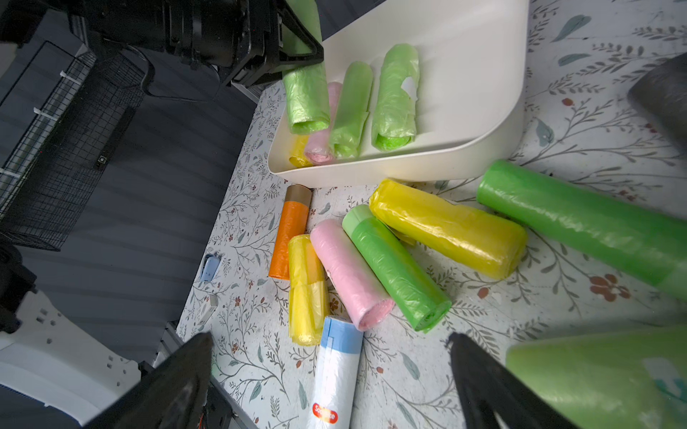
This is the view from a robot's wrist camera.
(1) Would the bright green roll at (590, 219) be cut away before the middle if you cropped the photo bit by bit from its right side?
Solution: Yes.
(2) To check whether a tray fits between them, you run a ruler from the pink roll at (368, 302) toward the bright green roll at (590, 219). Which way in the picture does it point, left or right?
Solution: Right.
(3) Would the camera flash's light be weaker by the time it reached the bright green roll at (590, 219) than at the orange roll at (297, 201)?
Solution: No.
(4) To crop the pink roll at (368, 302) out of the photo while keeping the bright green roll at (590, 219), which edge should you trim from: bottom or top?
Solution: Bottom.
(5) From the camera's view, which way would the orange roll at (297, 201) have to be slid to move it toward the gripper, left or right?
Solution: Right.
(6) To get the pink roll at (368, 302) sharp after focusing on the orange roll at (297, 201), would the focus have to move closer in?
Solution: Yes.
